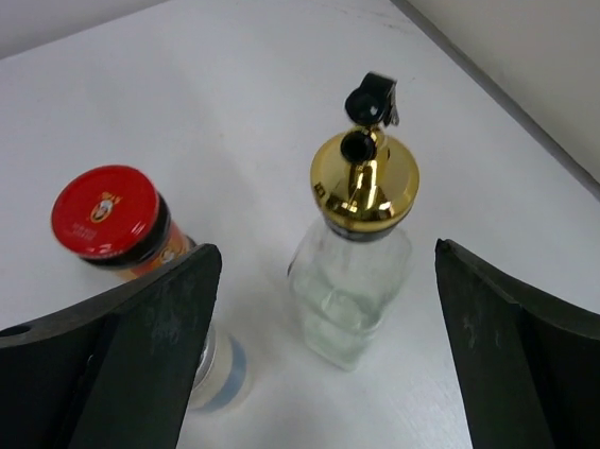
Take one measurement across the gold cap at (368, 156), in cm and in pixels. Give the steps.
Physical size ≈ 3.1 cm
Endpoints: (311, 171), (404, 147)
Size in the image = √((404 - 311)² + (171 - 147)²) = 96 px
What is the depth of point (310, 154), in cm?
44.6
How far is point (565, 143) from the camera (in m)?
0.460
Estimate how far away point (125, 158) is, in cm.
44.0
